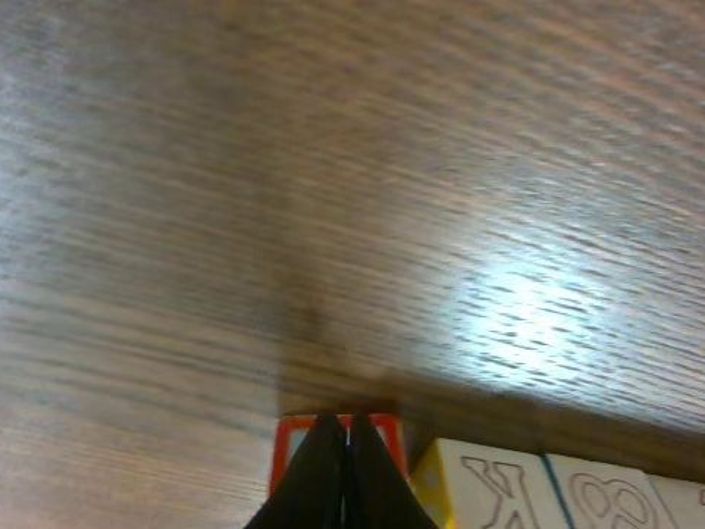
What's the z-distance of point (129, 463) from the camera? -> 127 mm, roughly.
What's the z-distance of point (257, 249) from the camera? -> 89 mm, roughly.
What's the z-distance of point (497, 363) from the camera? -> 108 mm, roughly.
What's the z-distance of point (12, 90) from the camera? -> 72 mm, roughly.
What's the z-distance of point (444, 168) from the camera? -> 81 mm, roughly.
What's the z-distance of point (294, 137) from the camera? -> 77 mm, roughly.
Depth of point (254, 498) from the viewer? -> 138 mm.
